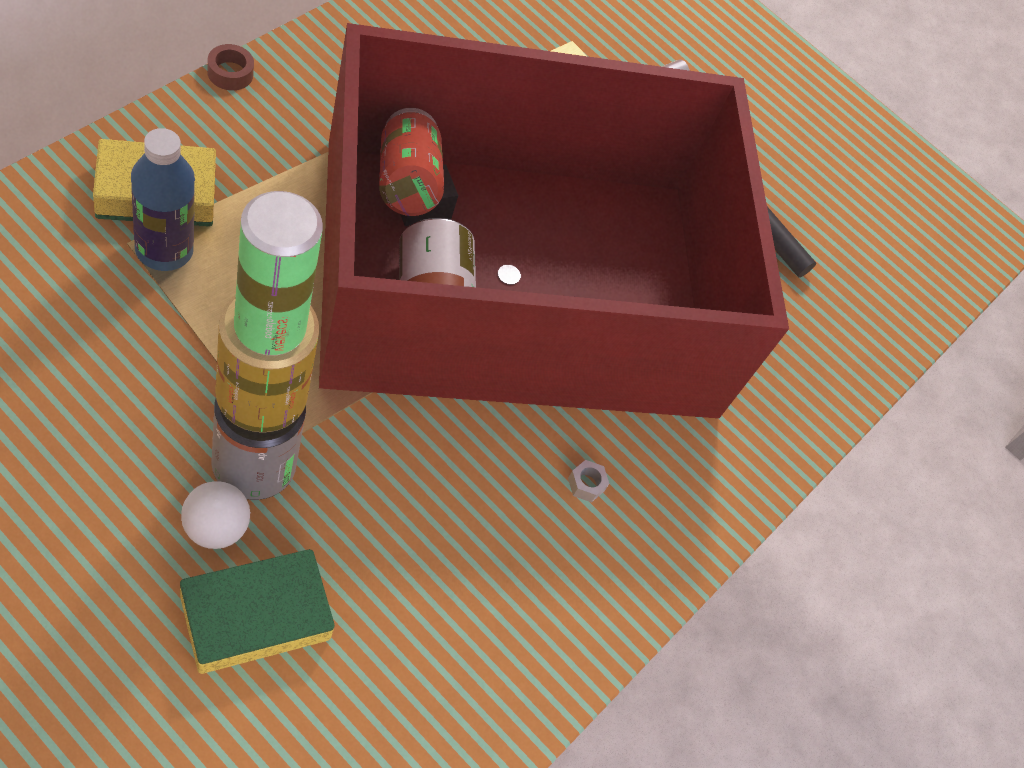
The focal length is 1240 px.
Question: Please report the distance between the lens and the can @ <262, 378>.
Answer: 0.924 m

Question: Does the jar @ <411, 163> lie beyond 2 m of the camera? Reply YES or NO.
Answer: NO

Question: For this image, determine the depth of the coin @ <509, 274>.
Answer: 1.270 m

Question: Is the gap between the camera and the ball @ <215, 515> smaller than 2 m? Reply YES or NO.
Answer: YES

